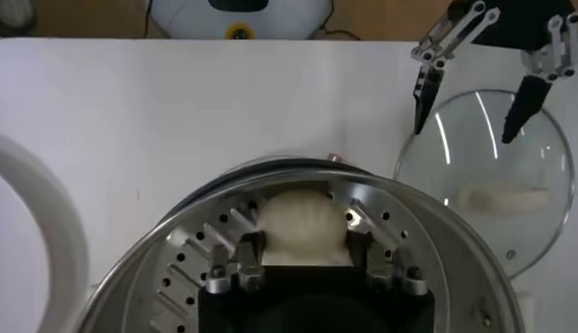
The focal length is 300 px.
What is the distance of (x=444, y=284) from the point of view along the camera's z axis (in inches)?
10.53

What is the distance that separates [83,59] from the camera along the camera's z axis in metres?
0.34

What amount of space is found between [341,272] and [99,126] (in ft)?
1.09

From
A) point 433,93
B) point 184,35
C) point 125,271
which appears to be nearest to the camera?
point 125,271

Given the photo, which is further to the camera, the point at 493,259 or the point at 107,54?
the point at 107,54

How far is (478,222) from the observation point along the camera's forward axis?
1.405 feet

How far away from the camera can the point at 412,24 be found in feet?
3.66

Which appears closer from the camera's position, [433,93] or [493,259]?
[493,259]

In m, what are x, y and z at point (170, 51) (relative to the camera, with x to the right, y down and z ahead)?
(-0.145, -0.138, 0.350)

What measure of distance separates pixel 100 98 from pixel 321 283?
1.107ft

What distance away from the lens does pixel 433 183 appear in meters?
0.41

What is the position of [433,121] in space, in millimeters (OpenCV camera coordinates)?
(193, -63, 404)

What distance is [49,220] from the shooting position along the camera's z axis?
34.7 centimetres

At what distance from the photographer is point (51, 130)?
0.34 m

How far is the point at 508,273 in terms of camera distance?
44.1 cm

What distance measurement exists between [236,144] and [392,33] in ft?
3.24

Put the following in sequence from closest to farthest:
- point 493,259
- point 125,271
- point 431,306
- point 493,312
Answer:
point 431,306
point 125,271
point 493,259
point 493,312

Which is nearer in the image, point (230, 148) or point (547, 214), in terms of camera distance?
point (230, 148)

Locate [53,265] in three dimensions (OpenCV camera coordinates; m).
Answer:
(-0.279, 0.114, 0.343)

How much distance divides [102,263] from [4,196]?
125mm

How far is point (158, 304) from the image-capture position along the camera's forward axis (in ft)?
0.76

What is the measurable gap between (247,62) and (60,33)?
0.88 metres

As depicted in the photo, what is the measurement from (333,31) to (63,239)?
1.02 m
